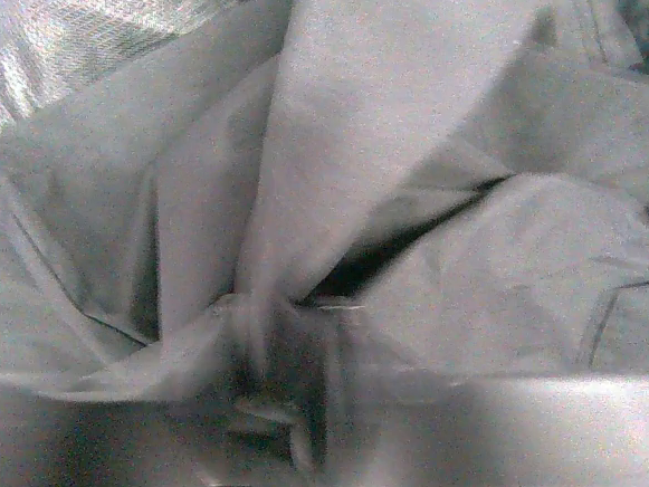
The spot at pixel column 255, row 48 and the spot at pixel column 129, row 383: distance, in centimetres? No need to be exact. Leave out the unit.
14

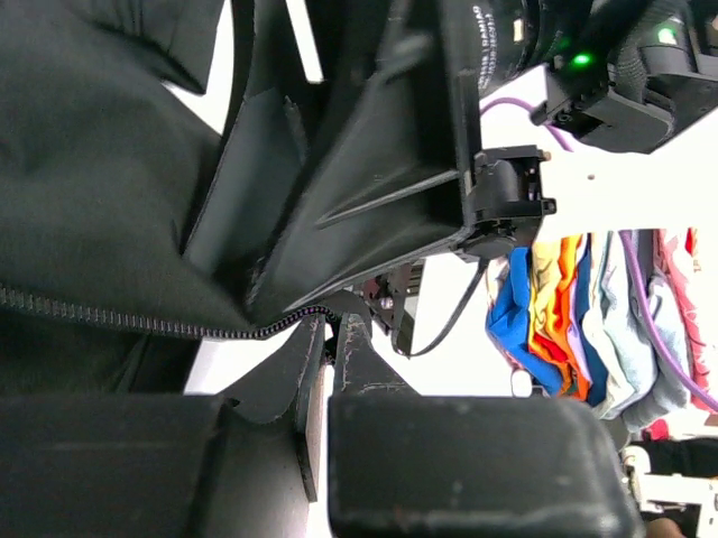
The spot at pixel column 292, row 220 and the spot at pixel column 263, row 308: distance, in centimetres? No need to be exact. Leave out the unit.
3

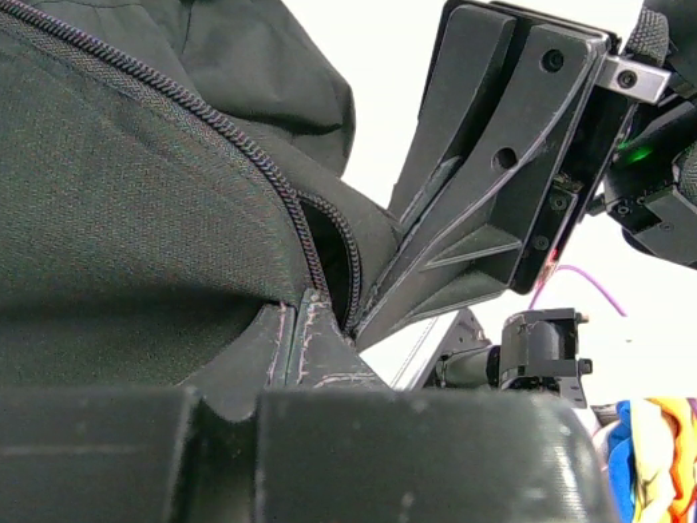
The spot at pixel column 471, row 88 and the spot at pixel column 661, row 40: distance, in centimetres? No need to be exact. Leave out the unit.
7

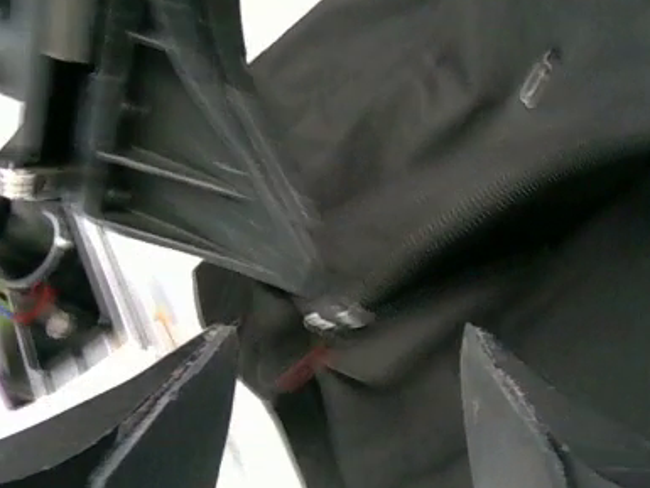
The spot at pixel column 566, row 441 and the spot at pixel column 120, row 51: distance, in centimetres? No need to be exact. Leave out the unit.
18

